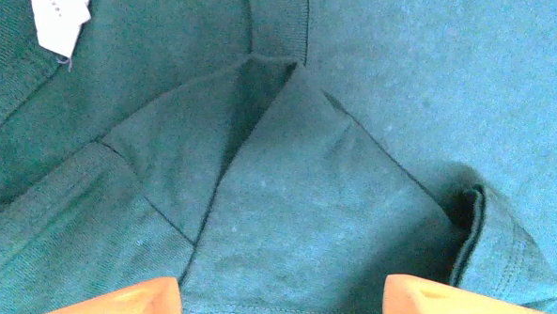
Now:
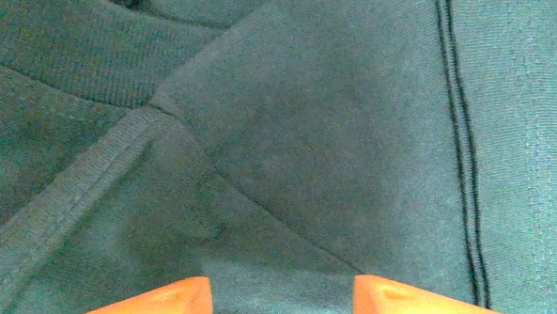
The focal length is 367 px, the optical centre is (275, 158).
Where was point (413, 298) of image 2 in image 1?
on the gripper
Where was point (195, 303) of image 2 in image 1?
on the gripper
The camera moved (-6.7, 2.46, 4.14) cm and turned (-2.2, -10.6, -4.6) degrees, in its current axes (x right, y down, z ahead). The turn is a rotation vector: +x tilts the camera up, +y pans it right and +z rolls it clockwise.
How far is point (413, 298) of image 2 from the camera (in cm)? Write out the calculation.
Same point in image 1: it moves with the camera, so can't triangulate
Estimated depth: about 7.5 cm
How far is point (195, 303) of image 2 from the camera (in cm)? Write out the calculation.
Same point in image 1: it moves with the camera, so can't triangulate
Estimated depth: about 7.8 cm
